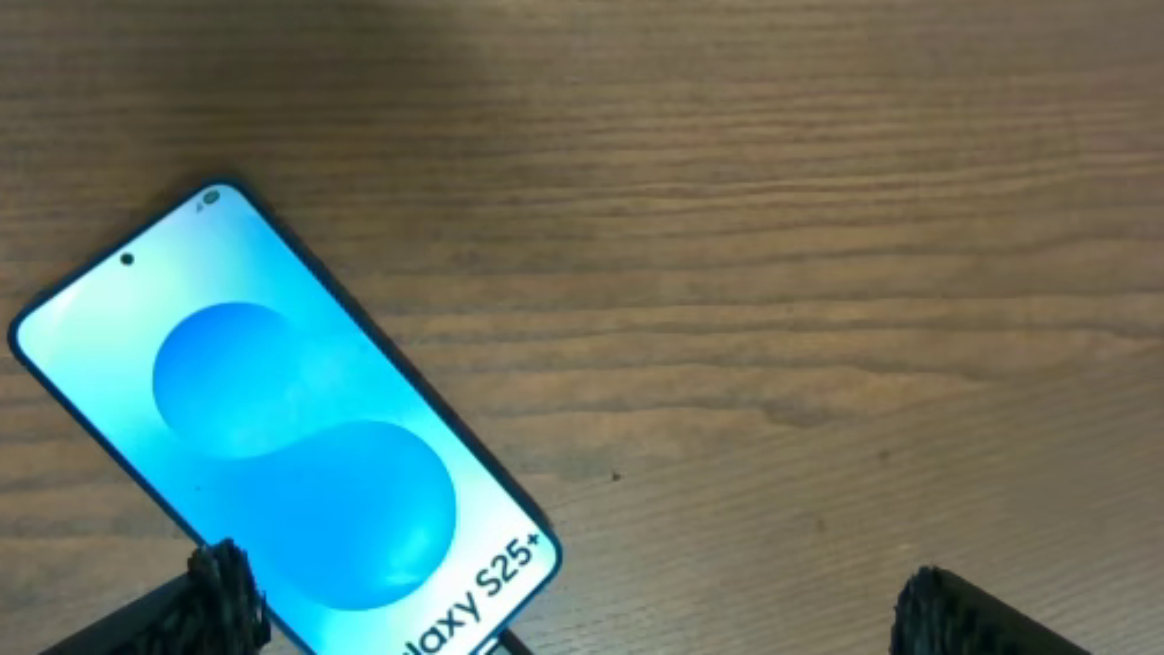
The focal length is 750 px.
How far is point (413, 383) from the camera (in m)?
0.231
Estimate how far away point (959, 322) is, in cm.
30.6
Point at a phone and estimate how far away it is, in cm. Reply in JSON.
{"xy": [225, 369], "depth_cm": 21.6}
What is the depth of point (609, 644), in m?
0.250
